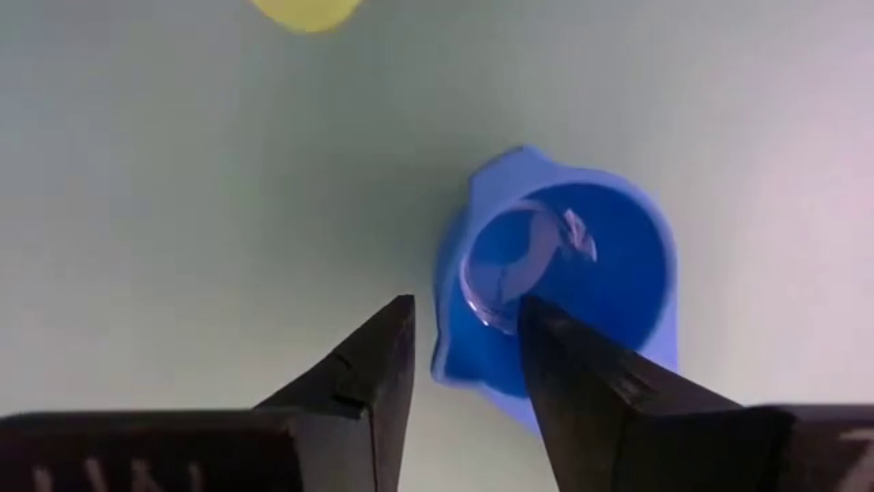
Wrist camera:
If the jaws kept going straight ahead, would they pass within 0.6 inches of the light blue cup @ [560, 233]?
no
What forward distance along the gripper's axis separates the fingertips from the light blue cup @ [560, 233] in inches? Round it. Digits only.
1
